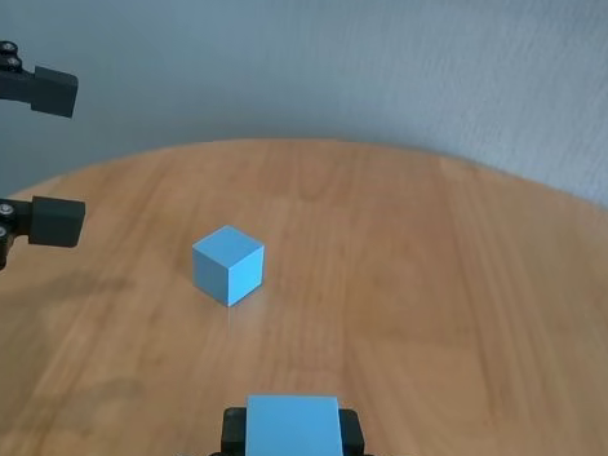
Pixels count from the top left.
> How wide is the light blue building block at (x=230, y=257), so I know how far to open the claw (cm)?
4.8 cm.
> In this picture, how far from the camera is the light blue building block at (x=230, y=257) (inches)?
11.4 in.
